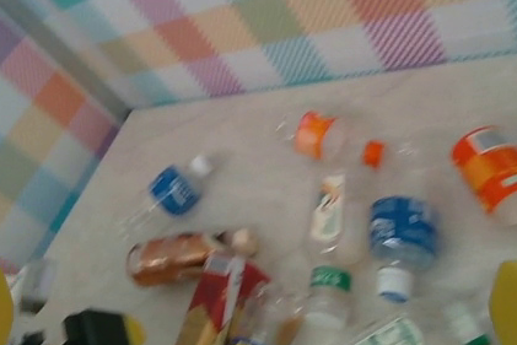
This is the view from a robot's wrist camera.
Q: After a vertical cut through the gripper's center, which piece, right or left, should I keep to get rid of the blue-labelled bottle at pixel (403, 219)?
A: left
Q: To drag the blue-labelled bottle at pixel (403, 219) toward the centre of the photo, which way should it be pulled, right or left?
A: left
